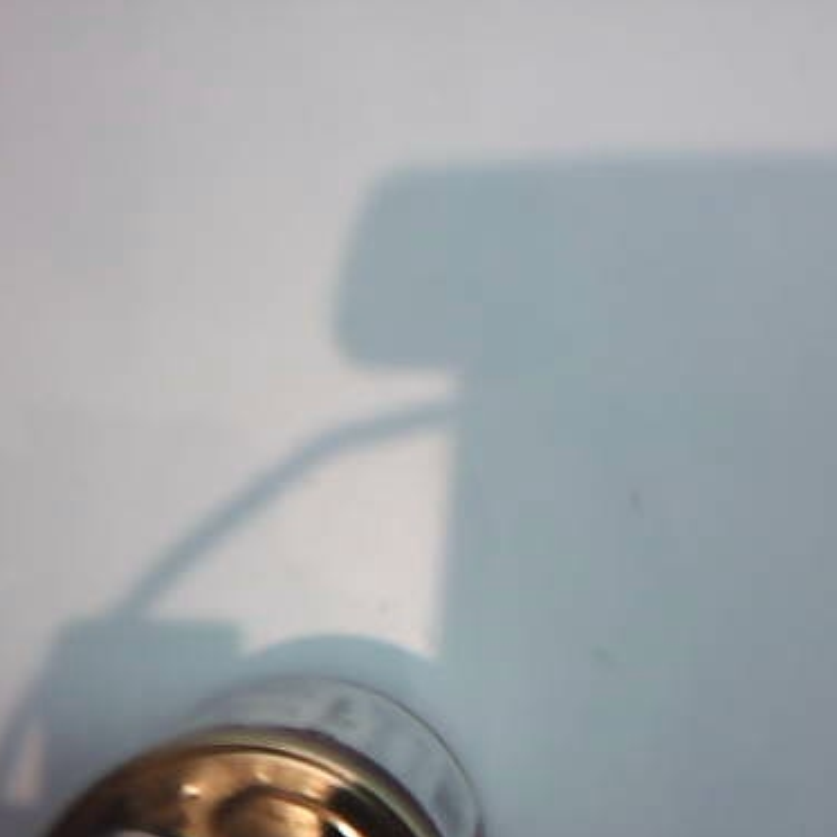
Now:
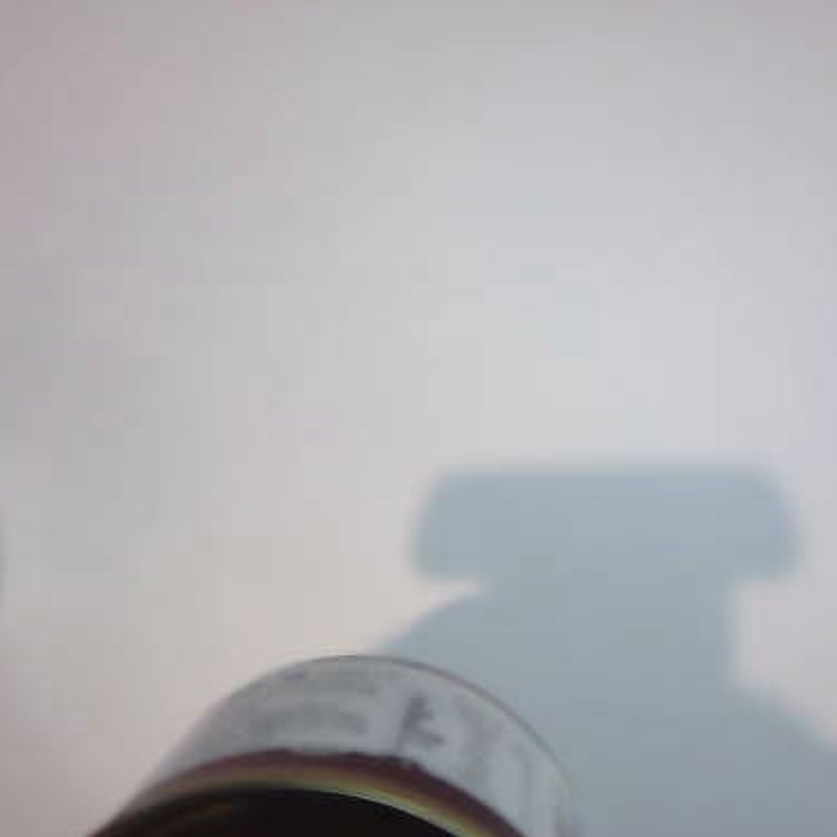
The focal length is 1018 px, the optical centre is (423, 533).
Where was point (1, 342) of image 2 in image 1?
out of view
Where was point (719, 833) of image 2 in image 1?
[91, 246]
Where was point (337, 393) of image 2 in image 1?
out of view
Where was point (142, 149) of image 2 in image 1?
out of view
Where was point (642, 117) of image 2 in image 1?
out of view
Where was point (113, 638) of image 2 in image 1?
out of view
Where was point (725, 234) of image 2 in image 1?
out of view
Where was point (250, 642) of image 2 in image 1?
out of view
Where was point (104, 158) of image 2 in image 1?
out of view
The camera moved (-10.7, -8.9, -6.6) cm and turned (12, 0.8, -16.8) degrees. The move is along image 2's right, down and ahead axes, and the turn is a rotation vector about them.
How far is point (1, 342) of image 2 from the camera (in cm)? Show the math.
Match in image 1: out of view, so can't triangulate
Depth ~ 26.2 cm
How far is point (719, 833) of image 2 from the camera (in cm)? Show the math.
Match in image 1: (91, 246)
Lens distortion: small
Without the rotation = (91, 246) rotated by (-12, -0.8, 16.8) degrees = (154, 382)
Disparity in x = 154 - 719 = -565 px
Pixels from centre = 154 - 423 = -269 px
Depth = (focal length * move right - pixels from centre * move ahead) / disparity = (1018 * (-10.7) - (-269) * (-6.6)) / (-565) = (-10892.6 - 1775.4) / (-565) = -12668 / (-565) = 22.4 cm
